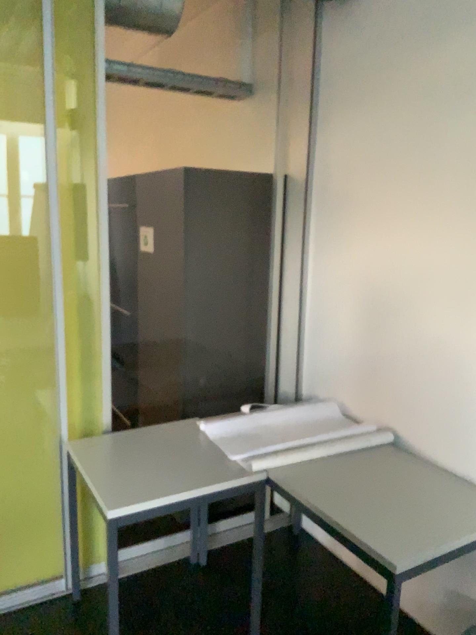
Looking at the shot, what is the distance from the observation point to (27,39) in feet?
6.49

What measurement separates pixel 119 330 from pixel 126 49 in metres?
2.51

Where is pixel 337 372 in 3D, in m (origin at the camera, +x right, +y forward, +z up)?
(0.48, 2.58, -0.30)

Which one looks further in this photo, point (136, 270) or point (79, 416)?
point (136, 270)

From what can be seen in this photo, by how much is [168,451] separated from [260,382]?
997 mm

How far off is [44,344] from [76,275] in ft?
1.03

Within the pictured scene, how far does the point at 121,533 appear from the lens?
9.16 ft

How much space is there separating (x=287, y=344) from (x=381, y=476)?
1114mm

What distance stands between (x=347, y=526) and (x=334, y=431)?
2.22ft

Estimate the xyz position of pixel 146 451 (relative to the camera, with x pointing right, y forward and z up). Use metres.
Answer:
(-0.36, 2.10, -0.56)

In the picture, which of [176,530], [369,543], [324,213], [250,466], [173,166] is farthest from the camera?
[173,166]

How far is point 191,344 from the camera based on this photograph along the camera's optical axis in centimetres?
274

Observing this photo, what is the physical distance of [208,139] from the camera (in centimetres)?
361

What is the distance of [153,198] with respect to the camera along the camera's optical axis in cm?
292

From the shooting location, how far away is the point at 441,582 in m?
2.10

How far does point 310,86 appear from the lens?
105 inches

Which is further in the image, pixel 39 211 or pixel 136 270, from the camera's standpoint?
pixel 136 270

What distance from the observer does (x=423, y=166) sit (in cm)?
205

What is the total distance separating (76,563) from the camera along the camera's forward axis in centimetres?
240

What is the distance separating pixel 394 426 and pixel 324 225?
1.00 meters

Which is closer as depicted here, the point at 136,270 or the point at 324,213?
the point at 324,213

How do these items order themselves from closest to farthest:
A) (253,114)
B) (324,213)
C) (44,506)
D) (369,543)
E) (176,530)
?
1. (369,543)
2. (44,506)
3. (324,213)
4. (176,530)
5. (253,114)

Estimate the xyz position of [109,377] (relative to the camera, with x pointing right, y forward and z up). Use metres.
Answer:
(-0.65, 2.69, -0.34)
